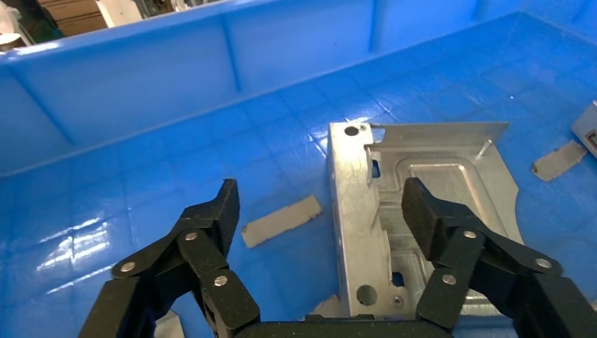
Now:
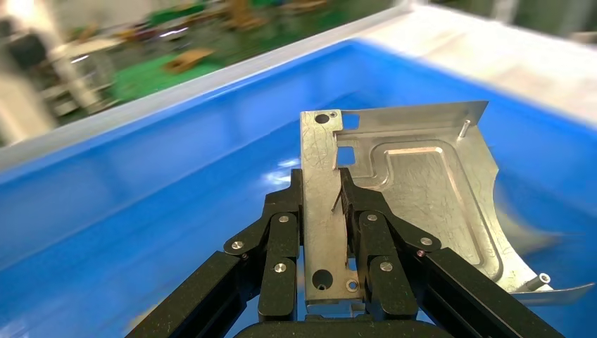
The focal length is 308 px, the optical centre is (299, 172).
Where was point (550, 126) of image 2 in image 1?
out of view
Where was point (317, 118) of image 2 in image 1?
moved
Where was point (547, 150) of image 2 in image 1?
out of view
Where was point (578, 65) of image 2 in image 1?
out of view
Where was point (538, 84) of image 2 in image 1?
out of view
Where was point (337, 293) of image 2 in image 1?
moved
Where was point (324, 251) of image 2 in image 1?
moved
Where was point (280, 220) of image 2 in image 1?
on the gripper
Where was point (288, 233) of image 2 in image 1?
on the gripper
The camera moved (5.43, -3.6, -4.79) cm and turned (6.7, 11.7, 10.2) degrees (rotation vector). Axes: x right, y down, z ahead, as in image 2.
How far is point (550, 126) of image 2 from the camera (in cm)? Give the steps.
In image 1: out of view, so can't triangulate
Estimated depth ≈ 27.9 cm
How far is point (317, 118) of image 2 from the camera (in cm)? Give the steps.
In image 1: it moved, so can't triangulate
Estimated depth ≈ 19.2 cm
